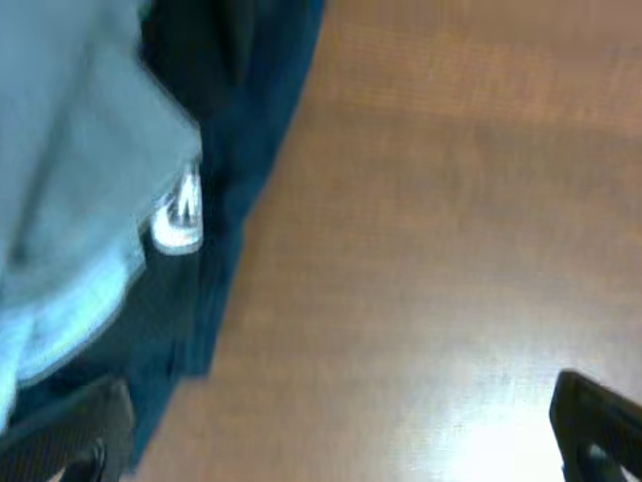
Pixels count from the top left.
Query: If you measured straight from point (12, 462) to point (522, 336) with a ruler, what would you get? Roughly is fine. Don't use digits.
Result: Twenty-two centimetres
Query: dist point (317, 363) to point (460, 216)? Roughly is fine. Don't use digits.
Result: Ten centimetres
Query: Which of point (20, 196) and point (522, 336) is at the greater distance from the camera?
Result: Point (522, 336)
